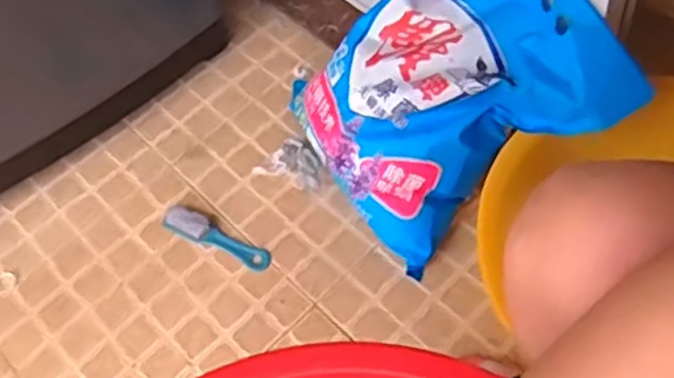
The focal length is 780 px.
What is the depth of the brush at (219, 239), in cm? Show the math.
Opposite edges: (165, 212), (271, 262)
Actual size across the view ≈ 15.0 cm
Size in pixels = √((271 - 165)² + (262 - 212)²) = 117 px
Depth = focal length · actual size / size in pixels = 780 · 15.0 / 117 = 100.0 cm
